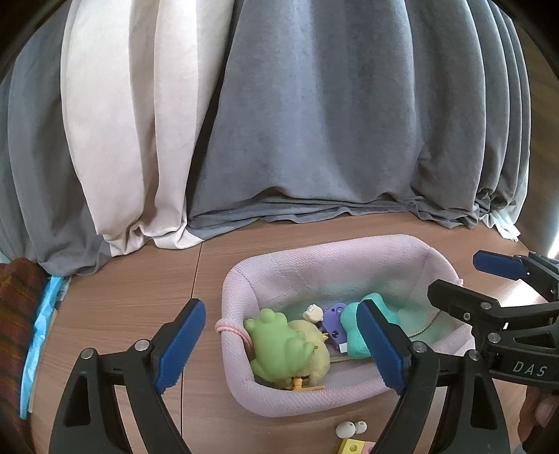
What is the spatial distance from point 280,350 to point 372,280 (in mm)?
136

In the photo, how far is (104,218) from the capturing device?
0.26 meters

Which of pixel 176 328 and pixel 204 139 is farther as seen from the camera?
pixel 204 139

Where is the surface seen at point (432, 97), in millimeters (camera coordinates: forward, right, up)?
(300, 333, 316)

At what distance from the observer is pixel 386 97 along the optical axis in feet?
0.95

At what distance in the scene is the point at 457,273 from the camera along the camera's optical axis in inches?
12.19

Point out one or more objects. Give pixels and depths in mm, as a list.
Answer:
- yellow toy (317, 354): 168 mm
- green frog toy (276, 344): 154 mm

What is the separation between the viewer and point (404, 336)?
0.241 feet

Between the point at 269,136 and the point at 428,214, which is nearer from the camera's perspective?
the point at 269,136

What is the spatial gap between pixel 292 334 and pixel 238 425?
5.29 inches

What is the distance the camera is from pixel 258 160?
1.075 feet

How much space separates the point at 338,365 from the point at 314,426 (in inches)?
3.02

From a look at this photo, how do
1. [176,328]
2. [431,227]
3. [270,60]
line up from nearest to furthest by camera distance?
[176,328], [270,60], [431,227]

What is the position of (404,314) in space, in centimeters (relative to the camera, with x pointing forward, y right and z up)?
(23.4, 16.0, -9.2)

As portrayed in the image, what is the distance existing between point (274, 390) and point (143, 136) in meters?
0.37

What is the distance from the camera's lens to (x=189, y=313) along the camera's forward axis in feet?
0.31

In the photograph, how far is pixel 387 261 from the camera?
8.50 inches

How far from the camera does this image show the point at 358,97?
0.32 m
